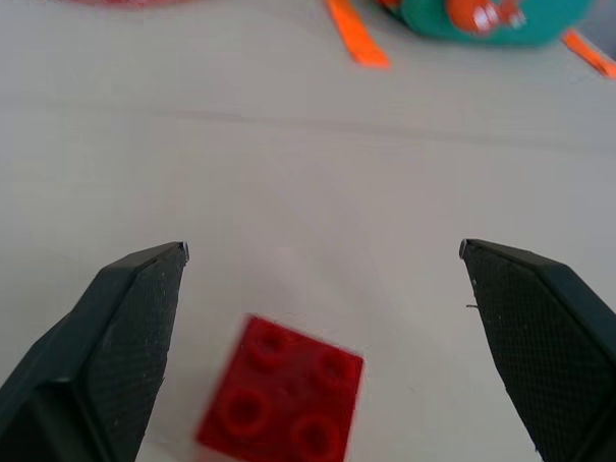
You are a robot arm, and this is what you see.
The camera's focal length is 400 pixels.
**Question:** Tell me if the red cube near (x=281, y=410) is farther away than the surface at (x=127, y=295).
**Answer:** Yes

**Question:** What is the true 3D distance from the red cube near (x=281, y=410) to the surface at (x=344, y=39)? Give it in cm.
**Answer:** Between the red cube near (x=281, y=410) and the surface at (x=344, y=39), the distance is 30.4 centimeters.

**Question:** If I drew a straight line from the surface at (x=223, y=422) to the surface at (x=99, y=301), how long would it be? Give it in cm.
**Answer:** The surface at (x=223, y=422) and the surface at (x=99, y=301) are 4.4 centimeters apart.

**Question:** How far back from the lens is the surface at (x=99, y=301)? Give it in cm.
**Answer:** The z-distance from the camera to the surface at (x=99, y=301) is 6.6 centimeters.

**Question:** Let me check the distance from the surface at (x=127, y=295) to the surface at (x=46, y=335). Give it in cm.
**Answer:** Between the surface at (x=127, y=295) and the surface at (x=46, y=335), the distance is 1.3 centimeters.

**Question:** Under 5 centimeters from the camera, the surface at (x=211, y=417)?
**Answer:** No

